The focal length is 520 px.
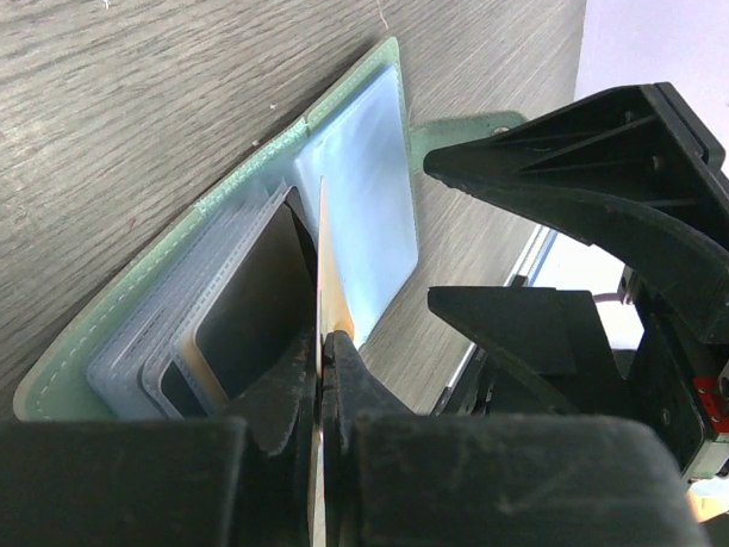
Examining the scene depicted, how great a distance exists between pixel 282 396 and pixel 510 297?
0.184 m

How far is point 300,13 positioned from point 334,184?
0.048 meters

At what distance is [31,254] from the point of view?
9.0 cm

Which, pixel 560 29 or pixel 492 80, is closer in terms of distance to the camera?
pixel 492 80

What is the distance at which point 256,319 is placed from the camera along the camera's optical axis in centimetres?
12.9

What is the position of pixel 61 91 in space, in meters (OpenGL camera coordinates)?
(-0.055, 0.033, -0.089)

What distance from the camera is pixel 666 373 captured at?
18.3 cm

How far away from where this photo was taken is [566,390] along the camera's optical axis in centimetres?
21.5

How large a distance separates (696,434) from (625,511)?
16.1 centimetres

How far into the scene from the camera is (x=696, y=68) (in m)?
0.491

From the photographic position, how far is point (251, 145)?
13.6 centimetres

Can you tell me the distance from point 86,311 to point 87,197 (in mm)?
23

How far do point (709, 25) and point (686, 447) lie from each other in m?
0.446

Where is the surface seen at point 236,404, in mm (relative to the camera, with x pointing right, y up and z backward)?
(-22, -22, -87)

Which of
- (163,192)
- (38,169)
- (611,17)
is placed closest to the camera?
(38,169)

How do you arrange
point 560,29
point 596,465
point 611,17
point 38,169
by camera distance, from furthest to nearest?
point 611,17, point 560,29, point 38,169, point 596,465

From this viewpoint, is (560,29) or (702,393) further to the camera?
(560,29)

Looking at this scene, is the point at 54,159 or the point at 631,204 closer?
the point at 54,159

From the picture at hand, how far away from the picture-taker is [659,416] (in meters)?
0.188

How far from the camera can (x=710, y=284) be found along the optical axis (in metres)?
0.128

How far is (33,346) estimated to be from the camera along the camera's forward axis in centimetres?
9.4

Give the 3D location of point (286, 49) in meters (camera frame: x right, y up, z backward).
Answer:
(-0.022, 0.061, -0.139)

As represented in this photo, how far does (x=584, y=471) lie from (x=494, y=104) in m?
0.306
